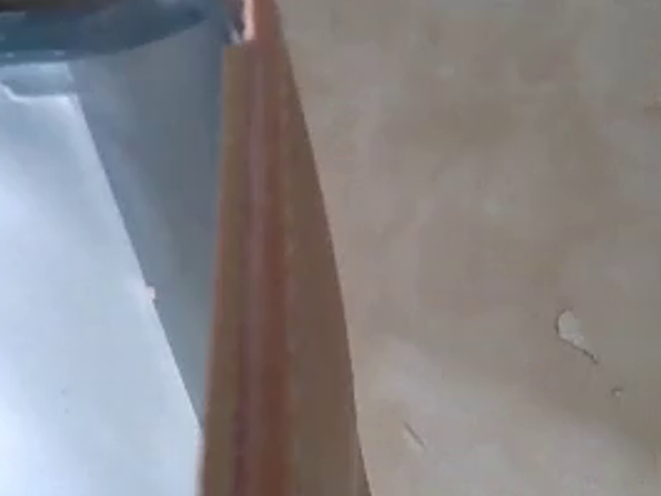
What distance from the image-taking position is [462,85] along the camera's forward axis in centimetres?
21.4

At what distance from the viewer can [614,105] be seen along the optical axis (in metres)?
0.190

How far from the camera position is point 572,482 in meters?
0.184

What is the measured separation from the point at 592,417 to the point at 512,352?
0.021 meters

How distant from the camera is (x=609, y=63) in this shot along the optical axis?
0.627 feet

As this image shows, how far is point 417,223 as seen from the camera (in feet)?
0.712

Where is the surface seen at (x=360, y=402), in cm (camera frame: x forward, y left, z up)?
(22.0, -0.7, -3.5)

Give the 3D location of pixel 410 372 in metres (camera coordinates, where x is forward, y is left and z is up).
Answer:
(0.213, -0.017, -0.027)

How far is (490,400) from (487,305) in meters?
0.019

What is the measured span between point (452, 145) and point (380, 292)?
0.036 meters

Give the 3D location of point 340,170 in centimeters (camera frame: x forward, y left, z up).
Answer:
(23.4, -0.2, 1.8)

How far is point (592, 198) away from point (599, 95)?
0.80 inches

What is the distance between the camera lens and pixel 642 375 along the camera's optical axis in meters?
0.178

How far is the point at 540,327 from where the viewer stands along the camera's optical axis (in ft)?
0.635

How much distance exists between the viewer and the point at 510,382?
19.6cm

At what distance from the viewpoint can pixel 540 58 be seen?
202mm

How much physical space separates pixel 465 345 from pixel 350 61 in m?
0.077
